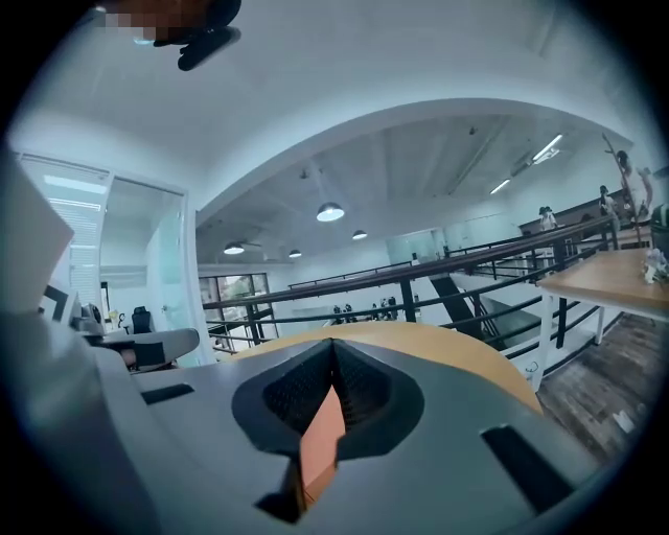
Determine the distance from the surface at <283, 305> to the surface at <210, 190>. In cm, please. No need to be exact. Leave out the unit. 663
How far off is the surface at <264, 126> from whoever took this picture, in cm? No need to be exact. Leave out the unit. 123
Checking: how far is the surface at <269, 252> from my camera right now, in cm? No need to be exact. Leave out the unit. 474
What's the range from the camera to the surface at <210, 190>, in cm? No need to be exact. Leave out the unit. 146
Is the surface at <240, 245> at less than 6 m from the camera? yep
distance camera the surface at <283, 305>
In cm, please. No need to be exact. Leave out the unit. 733
